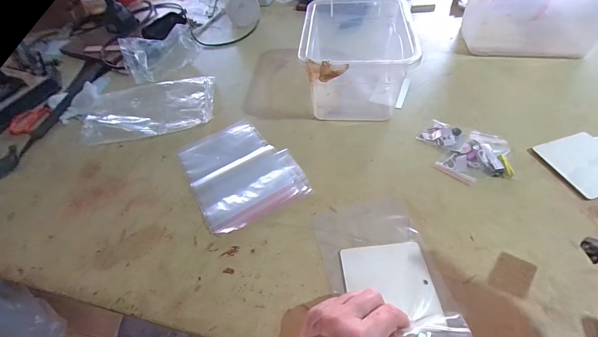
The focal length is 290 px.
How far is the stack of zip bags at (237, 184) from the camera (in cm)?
45.8
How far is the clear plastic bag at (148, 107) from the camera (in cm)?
57.0
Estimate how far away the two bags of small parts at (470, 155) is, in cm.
44.3
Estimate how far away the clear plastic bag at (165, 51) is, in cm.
68.0
